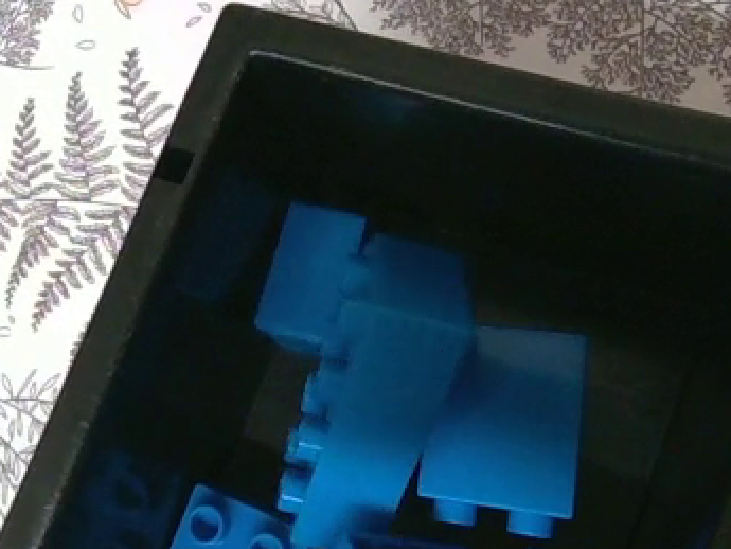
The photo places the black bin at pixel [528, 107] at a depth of 14.6 cm.
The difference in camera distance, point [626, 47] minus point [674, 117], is 8.8 cm.
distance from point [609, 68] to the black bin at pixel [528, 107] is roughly 9.4 cm
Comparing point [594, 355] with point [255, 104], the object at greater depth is point [594, 355].
